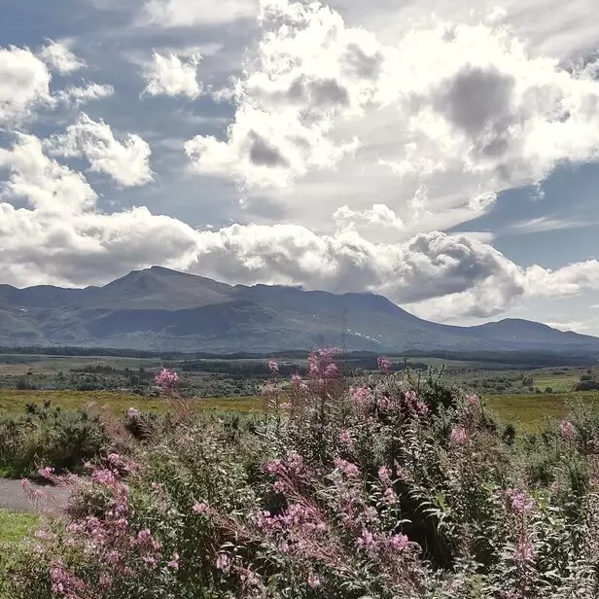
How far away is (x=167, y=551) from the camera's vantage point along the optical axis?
6677mm

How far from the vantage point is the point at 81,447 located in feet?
81.7

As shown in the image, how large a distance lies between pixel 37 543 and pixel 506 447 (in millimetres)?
6930

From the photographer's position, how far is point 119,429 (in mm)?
9193

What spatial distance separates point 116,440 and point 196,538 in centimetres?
251

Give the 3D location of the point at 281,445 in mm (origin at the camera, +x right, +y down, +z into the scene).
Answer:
(-227, 1831, 7478)

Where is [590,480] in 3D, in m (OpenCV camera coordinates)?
(2.59, 1.62, 5.48)

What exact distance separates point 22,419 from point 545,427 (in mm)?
23666

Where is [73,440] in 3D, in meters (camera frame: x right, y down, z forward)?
(-9.54, 5.96, 24.98)

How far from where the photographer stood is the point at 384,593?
15.3 ft

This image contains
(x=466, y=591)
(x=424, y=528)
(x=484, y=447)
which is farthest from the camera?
(x=424, y=528)

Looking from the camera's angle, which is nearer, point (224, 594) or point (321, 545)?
point (321, 545)

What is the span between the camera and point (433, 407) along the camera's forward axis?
9316 millimetres

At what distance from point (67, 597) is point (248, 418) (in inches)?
598

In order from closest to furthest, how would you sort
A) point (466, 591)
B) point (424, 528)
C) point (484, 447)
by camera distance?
point (466, 591)
point (484, 447)
point (424, 528)

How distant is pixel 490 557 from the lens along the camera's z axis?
17.9 ft

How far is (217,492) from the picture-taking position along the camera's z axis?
22.0 feet

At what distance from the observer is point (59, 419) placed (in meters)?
27.1

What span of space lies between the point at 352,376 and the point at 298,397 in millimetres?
1447

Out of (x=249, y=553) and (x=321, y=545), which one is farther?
(x=249, y=553)

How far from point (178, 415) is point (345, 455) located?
210 cm

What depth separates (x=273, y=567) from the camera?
647 centimetres
